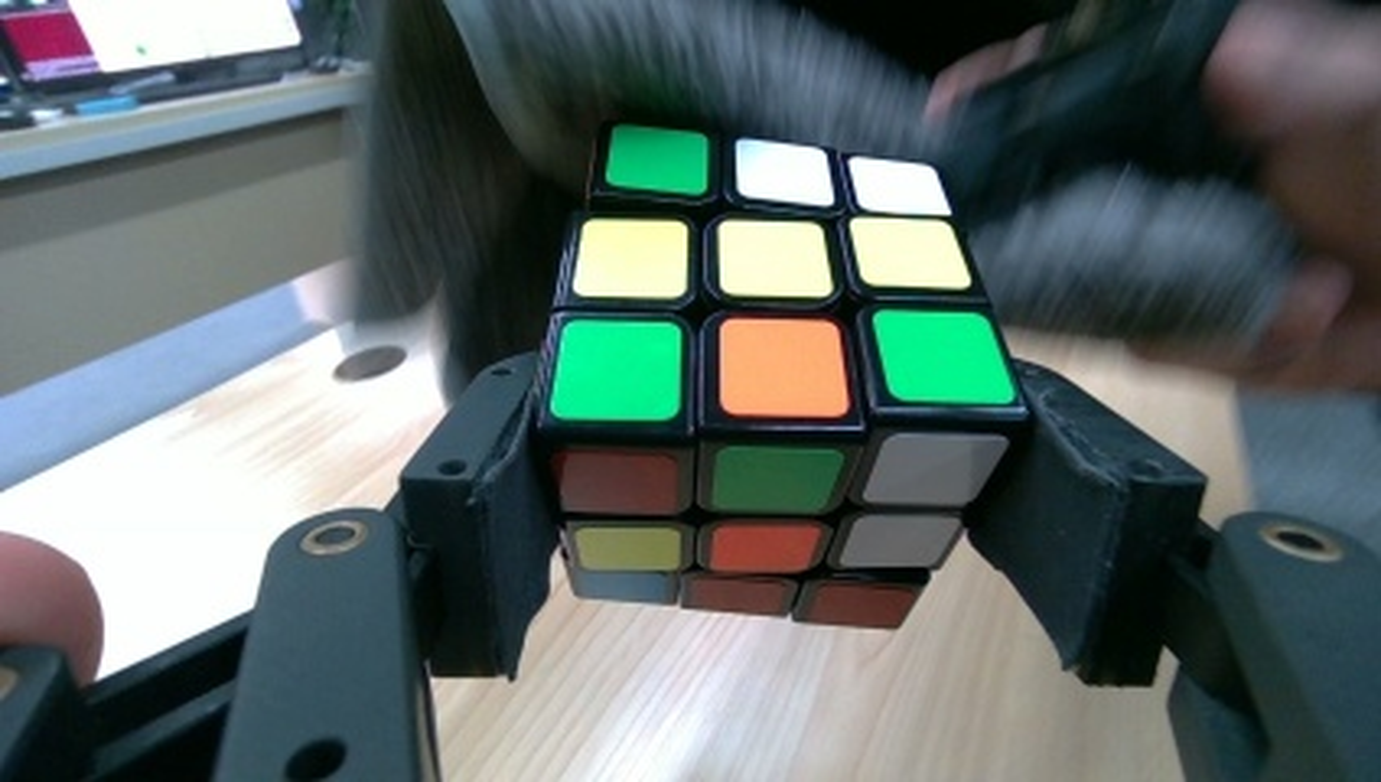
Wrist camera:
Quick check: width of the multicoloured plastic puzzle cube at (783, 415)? 2.2 inches
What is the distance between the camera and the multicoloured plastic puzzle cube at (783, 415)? 3.2 inches
